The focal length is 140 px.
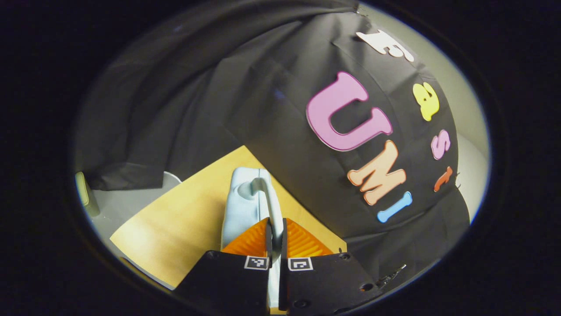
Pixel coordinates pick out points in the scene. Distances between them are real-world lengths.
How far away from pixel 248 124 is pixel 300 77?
33.3cm

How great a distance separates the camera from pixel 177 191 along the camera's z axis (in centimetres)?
31.4

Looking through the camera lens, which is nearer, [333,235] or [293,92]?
[293,92]

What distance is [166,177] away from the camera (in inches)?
30.70

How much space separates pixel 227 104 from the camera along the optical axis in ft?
1.938

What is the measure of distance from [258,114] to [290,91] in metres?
0.183

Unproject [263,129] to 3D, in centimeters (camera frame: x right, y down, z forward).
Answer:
(-7.4, -15.5, 61.2)

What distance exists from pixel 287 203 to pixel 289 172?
7.31 inches

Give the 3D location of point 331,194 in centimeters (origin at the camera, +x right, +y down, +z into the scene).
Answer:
(26.7, 20.4, 66.6)

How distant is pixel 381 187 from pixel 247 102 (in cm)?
79.4

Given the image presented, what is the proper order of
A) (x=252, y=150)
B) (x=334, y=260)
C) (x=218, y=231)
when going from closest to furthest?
1. (x=334, y=260)
2. (x=218, y=231)
3. (x=252, y=150)

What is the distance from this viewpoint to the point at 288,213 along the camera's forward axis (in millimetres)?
635

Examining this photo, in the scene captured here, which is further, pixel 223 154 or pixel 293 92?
pixel 223 154

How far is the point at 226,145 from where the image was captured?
700 millimetres

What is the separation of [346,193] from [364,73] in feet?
2.072

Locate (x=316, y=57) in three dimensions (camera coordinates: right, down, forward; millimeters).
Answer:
(143, -449, 390)

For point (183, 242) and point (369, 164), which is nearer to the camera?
point (183, 242)

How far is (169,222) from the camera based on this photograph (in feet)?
0.790

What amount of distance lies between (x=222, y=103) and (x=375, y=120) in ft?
2.240

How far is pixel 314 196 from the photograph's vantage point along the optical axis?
0.703 metres

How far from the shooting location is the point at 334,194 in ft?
2.166

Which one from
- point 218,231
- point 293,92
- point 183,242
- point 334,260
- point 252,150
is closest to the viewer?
point 334,260

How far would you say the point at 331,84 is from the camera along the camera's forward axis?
433mm
